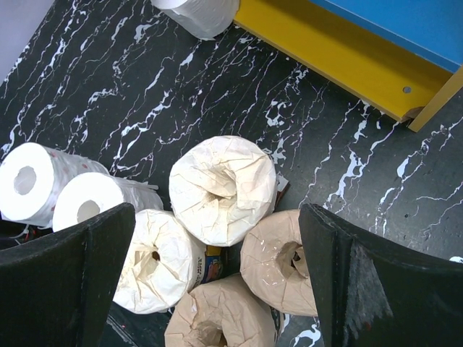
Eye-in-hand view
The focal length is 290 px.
**If you convert top-origin pixel y to y-up coordinates using y' = height - y, which has the larger y', the tan roll near x=221, y=314 or the paper towel wrapper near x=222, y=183?
A) the paper towel wrapper B) the tan roll**
A

**Suppose a robot must pull the white roll near x=36, y=171, not push it, so it lines up with the image centre. Which side of the white roll near x=36, y=171 should the gripper hold, left or right?
A) left B) right**
B

**If the image were rotated 90 degrees clockwise, would the white roll near x=36, y=171 be below or above the paper towel wrapper?
A) above B) below**
A

**Which direction, left or right, would you tug the blue board near x=427, y=27 to get it nearer the middle of the image?
A) right B) left**
B

